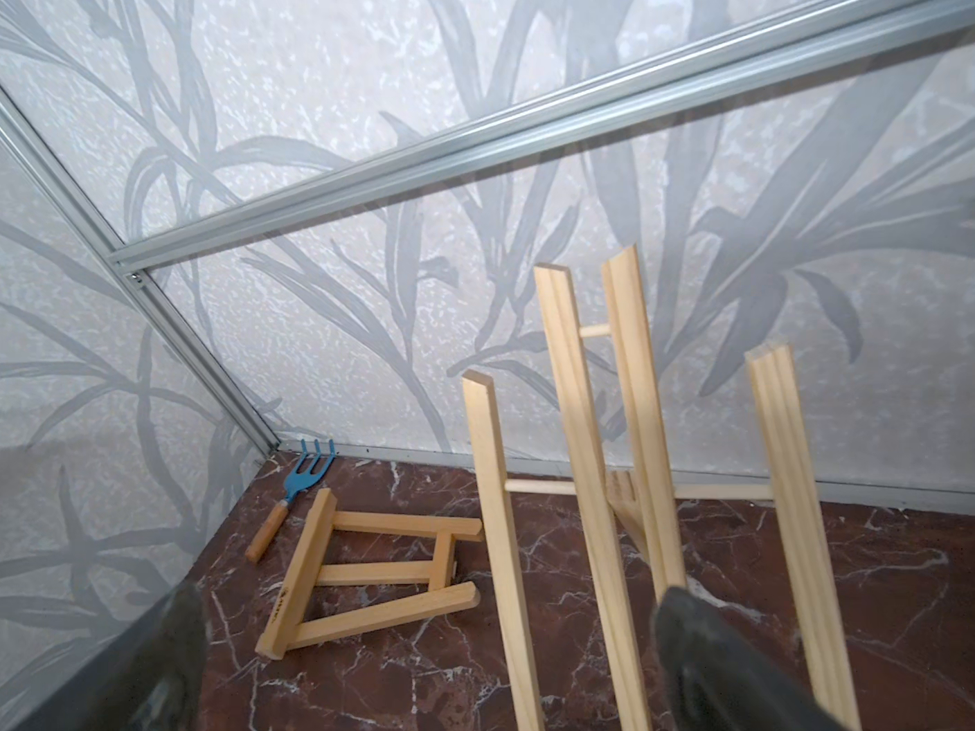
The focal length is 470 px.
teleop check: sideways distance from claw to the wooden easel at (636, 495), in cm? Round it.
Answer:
right 10 centimeters
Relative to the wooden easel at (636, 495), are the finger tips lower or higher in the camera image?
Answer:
lower
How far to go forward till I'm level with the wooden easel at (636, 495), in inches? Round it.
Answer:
about 4 inches
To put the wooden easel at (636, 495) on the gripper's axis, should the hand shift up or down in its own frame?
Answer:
down
